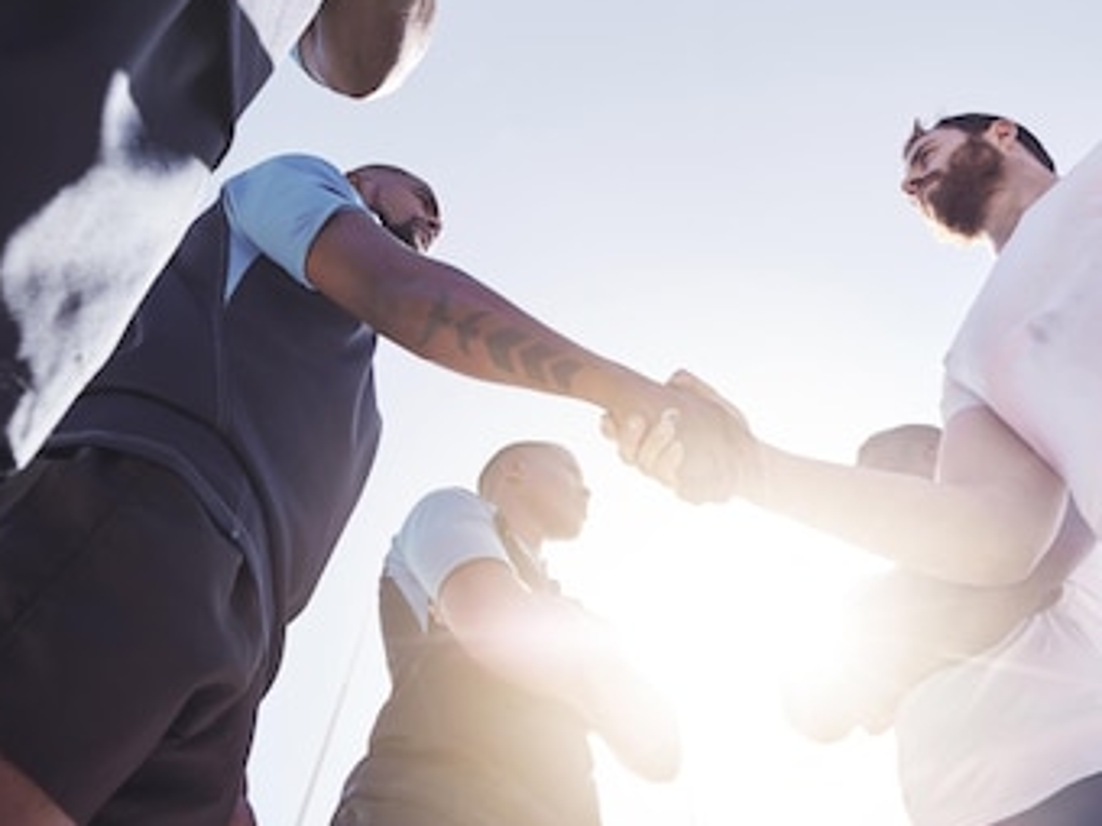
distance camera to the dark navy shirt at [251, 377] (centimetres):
141.8
